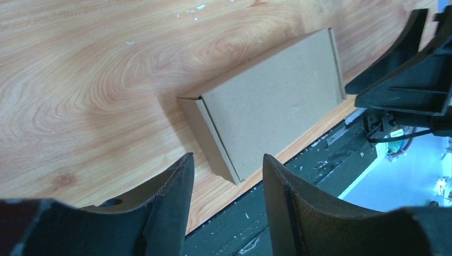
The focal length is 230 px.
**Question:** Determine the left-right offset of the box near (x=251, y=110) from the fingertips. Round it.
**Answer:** right 2 cm

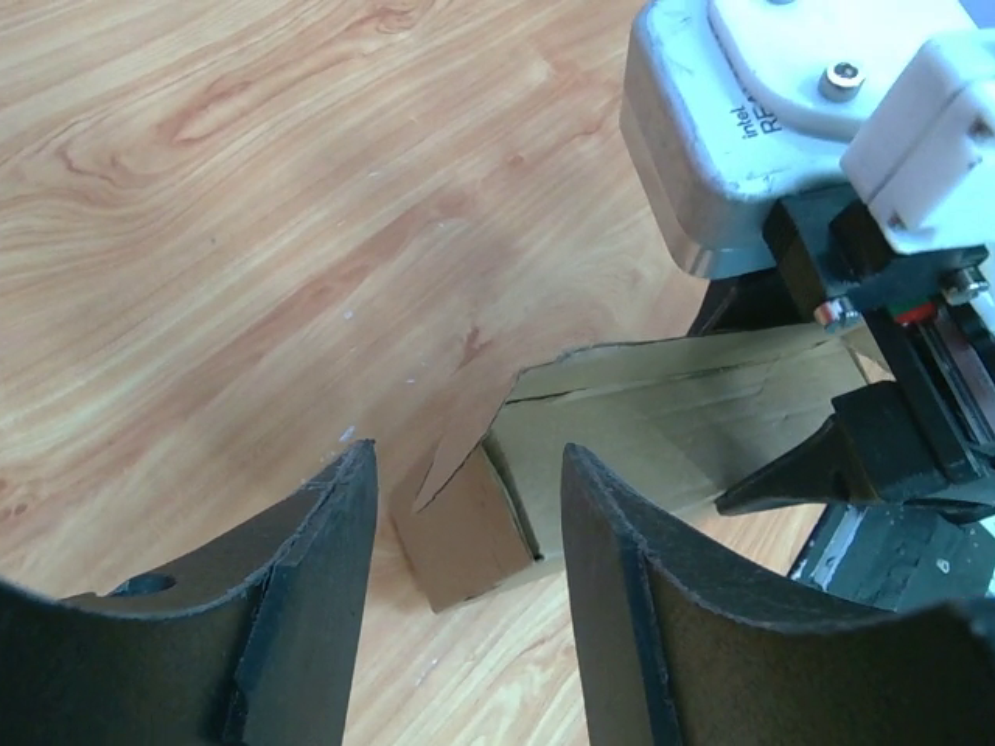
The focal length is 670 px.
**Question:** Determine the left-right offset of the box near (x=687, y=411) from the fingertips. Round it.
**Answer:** right 8 cm

